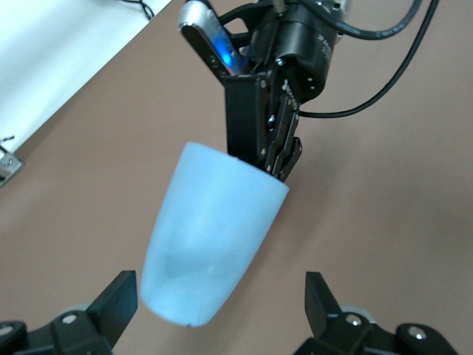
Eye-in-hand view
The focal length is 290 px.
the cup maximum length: 5.1 in
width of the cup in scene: 3.2 in
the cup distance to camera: 8.1 in
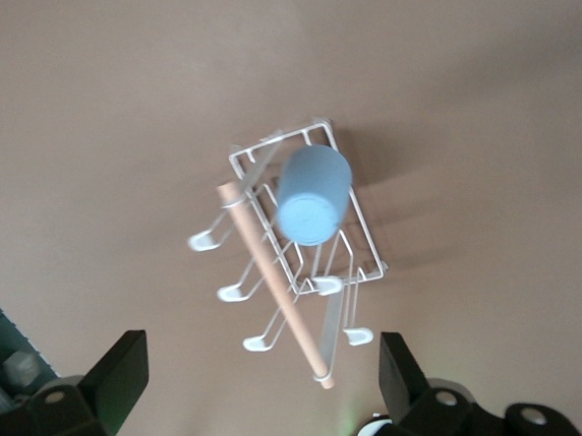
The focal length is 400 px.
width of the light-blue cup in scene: 2.6 in
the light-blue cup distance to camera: 13.2 in
